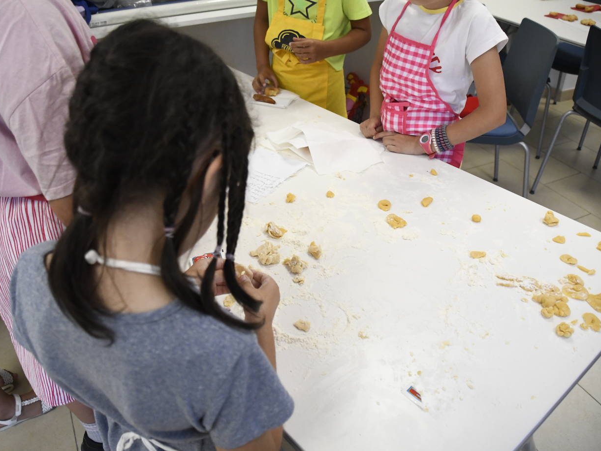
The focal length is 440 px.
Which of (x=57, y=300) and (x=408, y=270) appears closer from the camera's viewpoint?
(x=57, y=300)

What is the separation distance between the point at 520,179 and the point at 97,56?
290 centimetres

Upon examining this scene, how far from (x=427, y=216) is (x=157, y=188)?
0.85 metres

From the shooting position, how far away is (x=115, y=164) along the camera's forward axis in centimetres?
44

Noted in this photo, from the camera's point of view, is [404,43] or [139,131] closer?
[139,131]

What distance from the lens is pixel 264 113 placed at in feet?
5.47

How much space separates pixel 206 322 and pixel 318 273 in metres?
0.54

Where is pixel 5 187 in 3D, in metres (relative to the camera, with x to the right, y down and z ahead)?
(-0.56, -0.07, 0.82)

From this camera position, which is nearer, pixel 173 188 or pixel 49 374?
pixel 173 188

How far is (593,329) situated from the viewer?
0.87m

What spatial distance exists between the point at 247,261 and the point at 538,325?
630 mm

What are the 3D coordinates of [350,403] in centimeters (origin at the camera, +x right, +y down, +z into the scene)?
(9, 30, 75)

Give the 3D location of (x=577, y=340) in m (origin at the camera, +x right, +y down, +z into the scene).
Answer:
(0.53, 0.22, 0.86)

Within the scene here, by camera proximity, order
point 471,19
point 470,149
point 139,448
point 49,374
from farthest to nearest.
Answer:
point 470,149, point 471,19, point 139,448, point 49,374

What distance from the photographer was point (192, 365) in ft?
1.57

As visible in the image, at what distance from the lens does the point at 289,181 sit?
1.31 meters

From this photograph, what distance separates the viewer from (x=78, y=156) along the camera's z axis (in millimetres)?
471

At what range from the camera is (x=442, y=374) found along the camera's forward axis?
0.80m

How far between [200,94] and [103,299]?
250 mm

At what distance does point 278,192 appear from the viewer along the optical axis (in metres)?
1.27

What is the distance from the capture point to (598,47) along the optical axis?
211 cm

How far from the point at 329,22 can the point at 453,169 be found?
0.78 m

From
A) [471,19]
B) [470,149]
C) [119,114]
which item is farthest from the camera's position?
[470,149]
